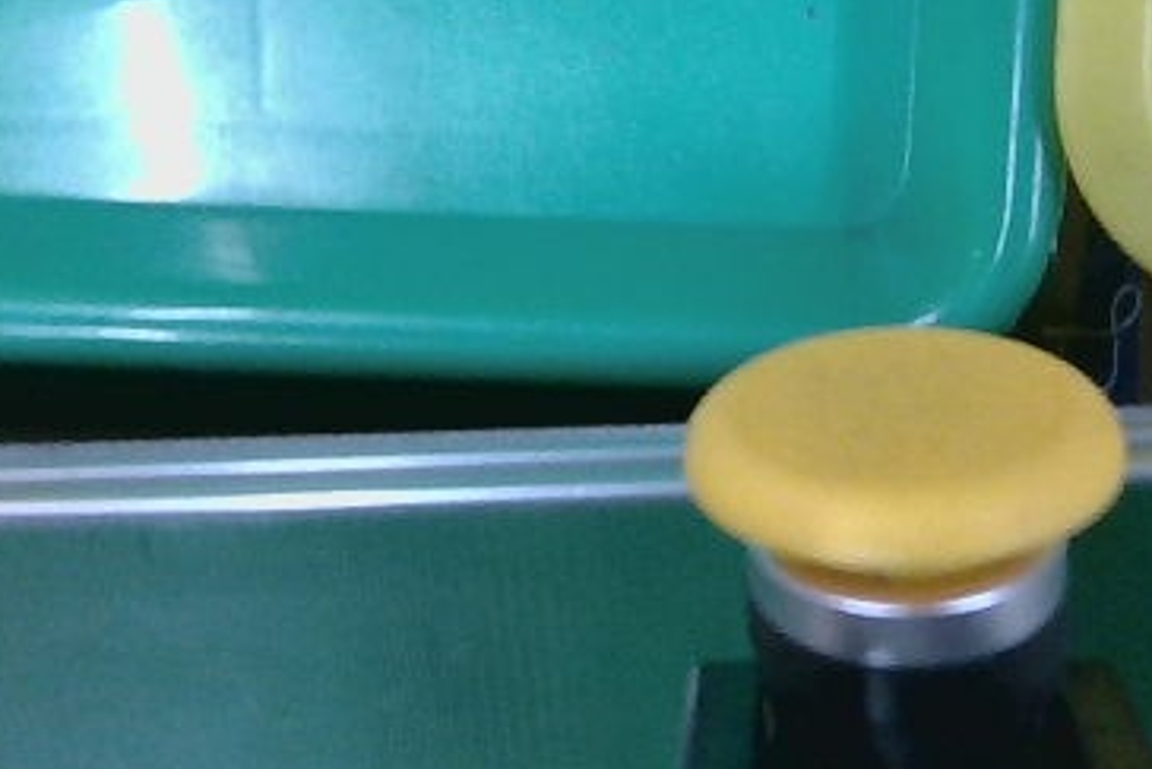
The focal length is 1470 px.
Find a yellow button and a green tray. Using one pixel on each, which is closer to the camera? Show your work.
Yellow button: at (884, 450), depth: about 13.0 cm
Green tray: at (602, 45), depth: about 23.8 cm
Compare the depths: 13.0 < 23.8
Answer: yellow button
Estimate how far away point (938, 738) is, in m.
0.129
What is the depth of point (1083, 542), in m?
0.179
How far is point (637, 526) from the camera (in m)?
0.180
